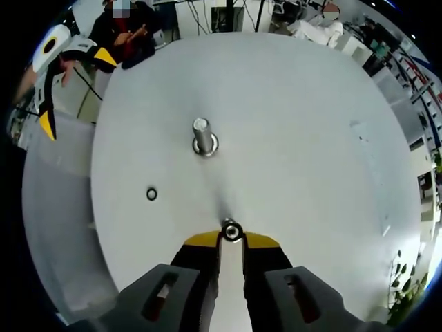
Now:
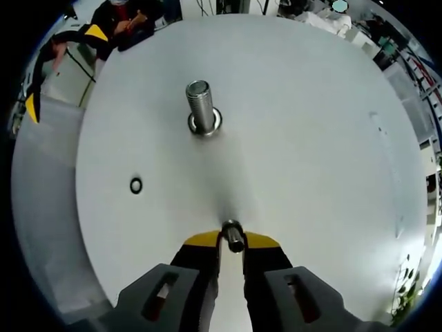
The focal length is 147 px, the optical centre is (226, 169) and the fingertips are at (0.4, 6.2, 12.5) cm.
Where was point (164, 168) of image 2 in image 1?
[173, 180]
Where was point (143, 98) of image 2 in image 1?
[151, 119]
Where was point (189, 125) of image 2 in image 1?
[193, 147]
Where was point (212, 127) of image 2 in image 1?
[211, 149]
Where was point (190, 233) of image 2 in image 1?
[192, 233]
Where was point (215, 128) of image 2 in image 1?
[214, 150]
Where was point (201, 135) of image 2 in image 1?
[202, 155]
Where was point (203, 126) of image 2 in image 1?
[204, 149]
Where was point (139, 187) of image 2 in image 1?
[154, 195]
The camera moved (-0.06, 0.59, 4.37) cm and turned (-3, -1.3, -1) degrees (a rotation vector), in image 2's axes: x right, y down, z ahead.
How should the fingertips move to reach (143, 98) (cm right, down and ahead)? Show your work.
Same point in image 1: (151, 119)
Lens distortion: too large to triangulate
Depth by eye ≈ 16.9 cm
Right of the camera ≈ -11.8 cm
Down from the camera ≈ -10.2 cm
From the fingertips = (right, down, depth) − fingertips = (-11.8, -10.2, 16.9) − (0.4, 6.2, 12.5) = (-12.2, -16.4, 4.4) cm
Between the fingers? no
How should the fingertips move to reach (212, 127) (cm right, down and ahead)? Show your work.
Same point in image 1: (211, 149)
Lens distortion: small
Without the rotation = (211, 149) rotated by (3, 1.3, 1) degrees = (215, 141)
Parallax in y = 141 − 127 = 14 px
Pixels from centre = 141 − 169 = -28 px
Depth = (focal length × move down − pixels from centre × move ahead) ÷ parallax = (147 × 0.59 − (-28) × 4.37) ÷ 14 = (86.73 − (-122.36)) ÷ 14 = 209.09 ÷ 14 = 14.9 cm
Right of the camera = (x − centre x) × depth ÷ focal length = (212 − 226) × 14.9 ÷ 147 = -1.4 cm
Down from the camera = (y − centre y) × depth ÷ focal length = (127 − 169) × 14.9 ÷ 147 = -4.3 cm
From the fingertips = (right, down, depth) − fingertips = (-1.4, -4.3, 14.9) − (0.4, 6.2, 12.5) = (-1.8, -10.5, 2.4) cm
Between the fingers? no
